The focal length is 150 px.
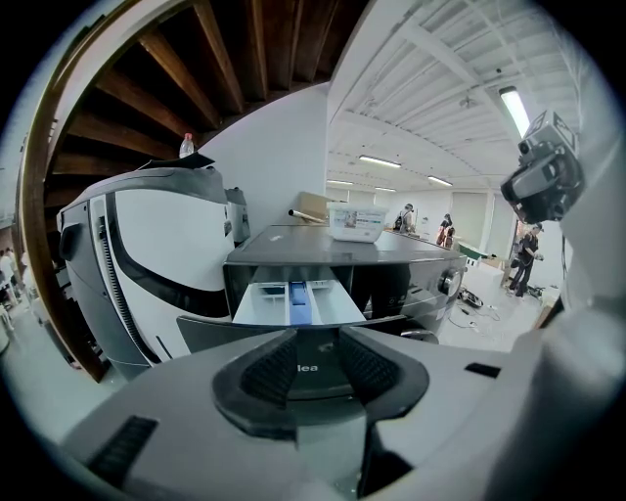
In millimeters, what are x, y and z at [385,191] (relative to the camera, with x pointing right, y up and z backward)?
(2687, 2301, -5066)

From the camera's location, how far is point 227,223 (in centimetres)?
53.9

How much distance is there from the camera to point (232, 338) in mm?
103

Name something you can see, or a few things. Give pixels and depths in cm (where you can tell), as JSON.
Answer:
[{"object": "white rectangular plastic tub", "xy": [356, 222], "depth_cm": 37.1}, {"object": "dark grey boxy washing machine", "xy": [333, 244]}, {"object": "white plastic detergent drawer", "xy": [293, 301]}]

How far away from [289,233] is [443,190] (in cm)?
623.0

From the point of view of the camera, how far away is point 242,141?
1.204 metres

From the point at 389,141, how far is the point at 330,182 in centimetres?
270.8

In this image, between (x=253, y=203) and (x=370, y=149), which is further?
(x=370, y=149)

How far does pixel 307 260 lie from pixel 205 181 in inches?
16.86

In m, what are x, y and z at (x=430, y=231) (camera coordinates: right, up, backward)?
(4.074, 0.717, -4.397)

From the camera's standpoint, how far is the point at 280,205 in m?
1.532

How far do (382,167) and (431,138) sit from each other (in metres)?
1.846

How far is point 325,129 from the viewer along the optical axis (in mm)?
1401

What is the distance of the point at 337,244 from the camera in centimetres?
35.5

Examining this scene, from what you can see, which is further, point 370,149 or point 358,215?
point 370,149

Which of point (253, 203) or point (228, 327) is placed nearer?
point (228, 327)

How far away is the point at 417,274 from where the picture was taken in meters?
0.252

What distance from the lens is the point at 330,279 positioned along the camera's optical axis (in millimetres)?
229
